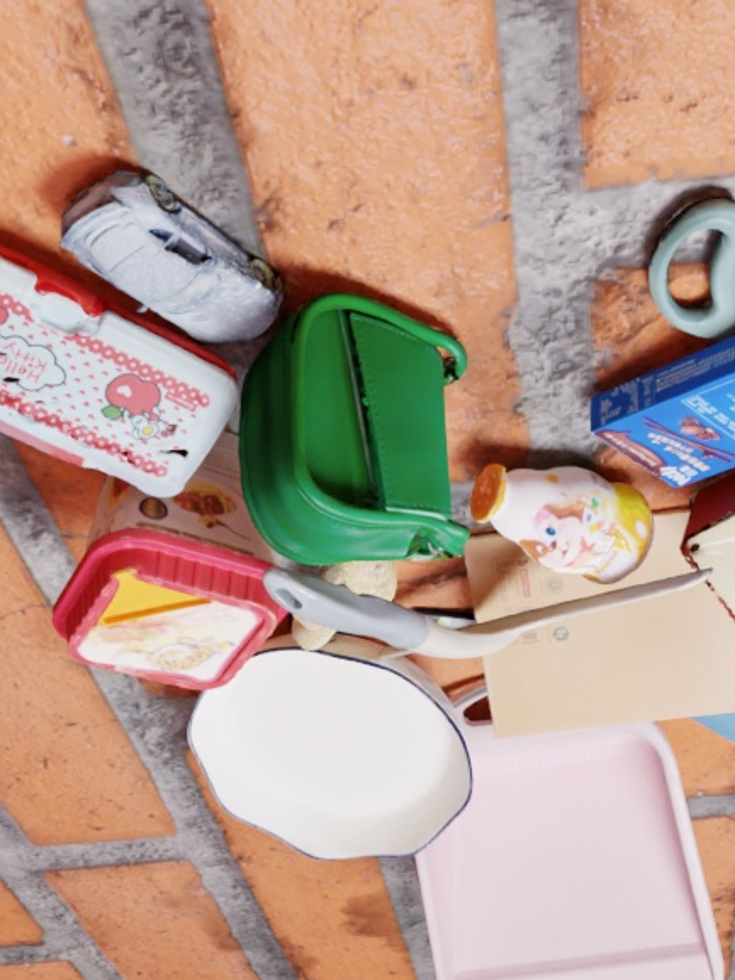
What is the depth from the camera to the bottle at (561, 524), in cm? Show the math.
Edges: (472, 488), (649, 546)
True size parallel to the image plane ≈ 11.0 cm
Size in pixels = √((649 - 472)² + (546 - 488)²) = 186 px
Focal length ≈ 1560 px
Depth = focal length × true size / size in pixels = 1560 × 11.0 / 186 = 92.3 cm
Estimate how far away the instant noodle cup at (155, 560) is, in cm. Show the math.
Edges: (223, 432), (223, 684)
True size parallel to the image plane ≈ 14.3 cm
Size in pixels = 684 - 432 = 252 px
Depth = focal length × true size / size in pixels = 1560 × 14.3 / 252 = 88.5 cm
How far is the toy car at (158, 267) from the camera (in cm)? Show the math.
Edges: (84, 191), (264, 333)
True size parallel to the image plane ≈ 11.3 cm
Size in pixels = √((264 - 84)² + (333 - 191)²) = 229 px
Depth = focal length × true size / size in pixels = 1560 × 11.3 / 229 = 77.0 cm
